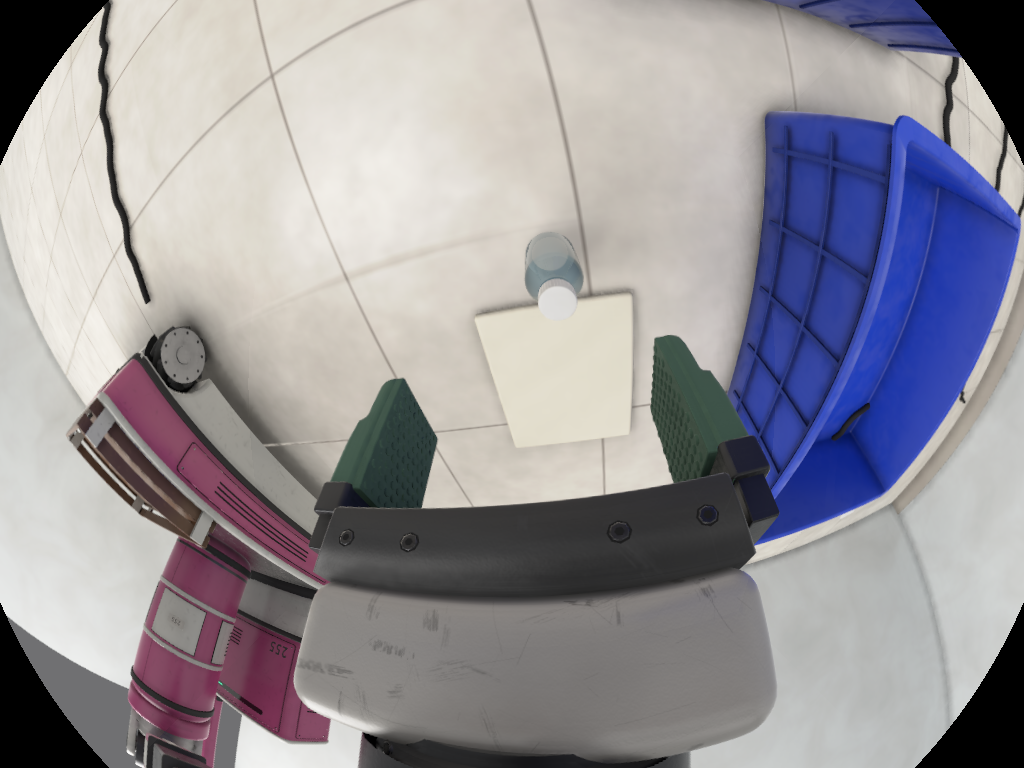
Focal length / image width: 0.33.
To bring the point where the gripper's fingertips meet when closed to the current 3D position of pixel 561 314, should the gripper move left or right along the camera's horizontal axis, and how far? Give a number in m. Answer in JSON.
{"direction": "right", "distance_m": 0.032}

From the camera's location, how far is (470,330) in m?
0.435

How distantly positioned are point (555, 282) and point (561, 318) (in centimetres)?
3.0

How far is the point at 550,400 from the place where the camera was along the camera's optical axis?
49.2cm

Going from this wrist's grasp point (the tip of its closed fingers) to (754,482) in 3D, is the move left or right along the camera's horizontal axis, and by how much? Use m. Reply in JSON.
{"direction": "right", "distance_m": 0.048}

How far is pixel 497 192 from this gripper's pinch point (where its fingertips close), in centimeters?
28.1

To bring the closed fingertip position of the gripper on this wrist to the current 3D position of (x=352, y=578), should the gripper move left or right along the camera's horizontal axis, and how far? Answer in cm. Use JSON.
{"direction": "left", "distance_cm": 4.3}

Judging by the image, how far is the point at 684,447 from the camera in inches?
3.57

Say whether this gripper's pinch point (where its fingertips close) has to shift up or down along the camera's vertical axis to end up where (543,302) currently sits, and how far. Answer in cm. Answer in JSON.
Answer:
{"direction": "up", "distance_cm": 7.0}

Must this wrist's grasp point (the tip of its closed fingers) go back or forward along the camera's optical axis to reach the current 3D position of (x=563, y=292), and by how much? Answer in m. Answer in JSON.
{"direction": "forward", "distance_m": 0.125}

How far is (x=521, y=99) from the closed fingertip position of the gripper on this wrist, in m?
0.311

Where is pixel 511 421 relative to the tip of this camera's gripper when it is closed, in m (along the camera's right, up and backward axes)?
(-0.009, -0.055, -0.394)

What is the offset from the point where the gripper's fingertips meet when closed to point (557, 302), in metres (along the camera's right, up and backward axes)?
(0.028, 0.070, -0.131)

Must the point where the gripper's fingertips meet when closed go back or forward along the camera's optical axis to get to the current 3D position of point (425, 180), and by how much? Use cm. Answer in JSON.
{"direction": "forward", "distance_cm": 17.8}

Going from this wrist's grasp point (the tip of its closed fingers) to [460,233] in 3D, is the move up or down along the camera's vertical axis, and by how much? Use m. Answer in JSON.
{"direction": "up", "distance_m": 0.174}

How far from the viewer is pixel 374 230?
1.137 feet

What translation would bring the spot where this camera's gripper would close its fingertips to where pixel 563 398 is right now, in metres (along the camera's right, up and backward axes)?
(0.067, -0.017, -0.357)

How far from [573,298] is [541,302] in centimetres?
2.6

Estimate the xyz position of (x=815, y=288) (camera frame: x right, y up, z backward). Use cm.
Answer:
(30.7, 9.6, -23.1)
